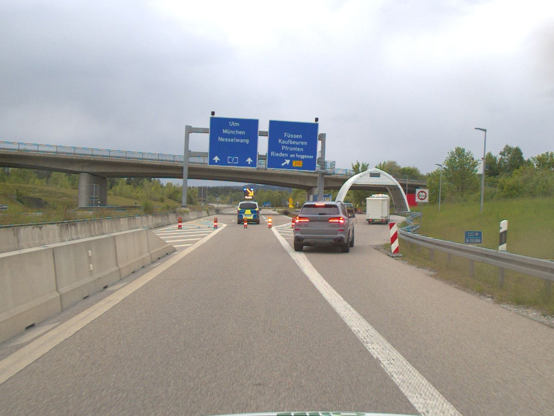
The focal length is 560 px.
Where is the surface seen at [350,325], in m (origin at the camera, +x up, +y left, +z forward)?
(-1.48, -0.97, 7.36)

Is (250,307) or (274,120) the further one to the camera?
(274,120)

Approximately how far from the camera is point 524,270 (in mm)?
9812

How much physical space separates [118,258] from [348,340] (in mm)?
6555

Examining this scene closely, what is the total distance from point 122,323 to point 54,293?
1.25m

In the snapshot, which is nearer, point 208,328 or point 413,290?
point 208,328

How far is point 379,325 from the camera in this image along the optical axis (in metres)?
7.36

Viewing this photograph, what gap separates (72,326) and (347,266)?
9.09 metres

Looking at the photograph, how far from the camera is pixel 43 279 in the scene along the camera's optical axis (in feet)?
24.8

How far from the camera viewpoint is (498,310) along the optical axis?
28.2ft

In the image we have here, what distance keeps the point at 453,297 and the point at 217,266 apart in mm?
6696

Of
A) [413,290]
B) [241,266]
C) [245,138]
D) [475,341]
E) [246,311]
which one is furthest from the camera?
[245,138]

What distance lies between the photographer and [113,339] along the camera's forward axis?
6461 mm

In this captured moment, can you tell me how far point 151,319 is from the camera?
7.61 metres

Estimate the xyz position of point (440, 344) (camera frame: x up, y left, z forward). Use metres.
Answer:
(-1.48, -1.87, 6.35)

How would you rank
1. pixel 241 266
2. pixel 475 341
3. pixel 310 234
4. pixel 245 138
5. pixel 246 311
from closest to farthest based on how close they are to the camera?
pixel 475 341 → pixel 246 311 → pixel 241 266 → pixel 310 234 → pixel 245 138

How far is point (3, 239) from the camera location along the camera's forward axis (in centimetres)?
1497

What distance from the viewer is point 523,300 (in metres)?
9.36

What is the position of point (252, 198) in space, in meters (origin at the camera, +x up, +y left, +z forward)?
(0.82, 2.12, 49.03)

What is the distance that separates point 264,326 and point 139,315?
190 centimetres

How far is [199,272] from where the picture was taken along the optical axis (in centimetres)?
1322

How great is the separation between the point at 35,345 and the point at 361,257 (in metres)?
13.0

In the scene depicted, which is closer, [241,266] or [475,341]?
[475,341]
